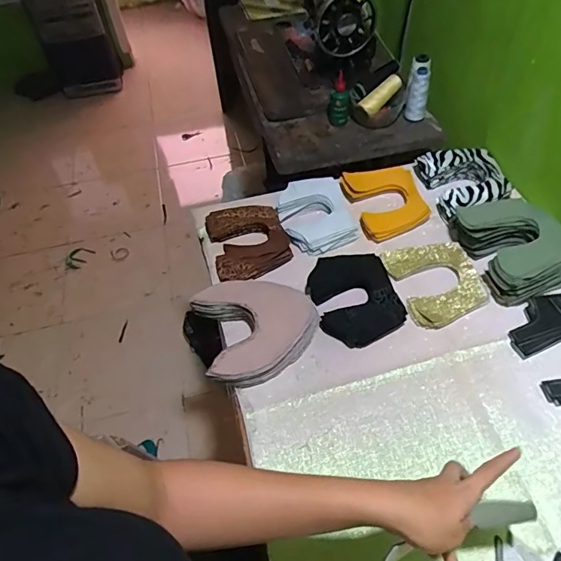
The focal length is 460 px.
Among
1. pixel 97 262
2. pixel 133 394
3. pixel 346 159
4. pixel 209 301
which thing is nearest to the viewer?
pixel 209 301

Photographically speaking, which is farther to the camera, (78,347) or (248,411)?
(78,347)

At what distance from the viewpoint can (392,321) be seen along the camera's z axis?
702 mm

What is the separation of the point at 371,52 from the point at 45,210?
1.71m

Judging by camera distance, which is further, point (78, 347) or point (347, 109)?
point (78, 347)

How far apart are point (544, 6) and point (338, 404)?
734mm

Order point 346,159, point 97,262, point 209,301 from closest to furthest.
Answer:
point 209,301
point 346,159
point 97,262

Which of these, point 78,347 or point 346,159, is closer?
point 346,159

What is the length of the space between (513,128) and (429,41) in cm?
40.9

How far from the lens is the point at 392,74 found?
103.0 cm

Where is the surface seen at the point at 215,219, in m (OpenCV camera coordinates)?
(-0.121, -0.112, 0.856)

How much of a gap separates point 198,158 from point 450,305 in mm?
1893

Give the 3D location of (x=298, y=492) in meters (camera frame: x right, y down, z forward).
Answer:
(0.015, 0.177, 0.386)

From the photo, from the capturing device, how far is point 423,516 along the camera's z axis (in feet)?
1.25

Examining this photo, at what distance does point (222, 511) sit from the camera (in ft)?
1.21

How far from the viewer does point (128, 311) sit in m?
1.69

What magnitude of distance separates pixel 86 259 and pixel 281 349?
1.52 meters

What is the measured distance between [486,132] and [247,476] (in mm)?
871

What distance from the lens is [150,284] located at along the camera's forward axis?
1831mm

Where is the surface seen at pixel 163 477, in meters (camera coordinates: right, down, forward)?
(-0.094, 0.159, 0.372)

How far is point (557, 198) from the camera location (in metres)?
0.78

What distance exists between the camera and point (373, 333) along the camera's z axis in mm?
703

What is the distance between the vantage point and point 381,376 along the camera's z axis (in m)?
0.67
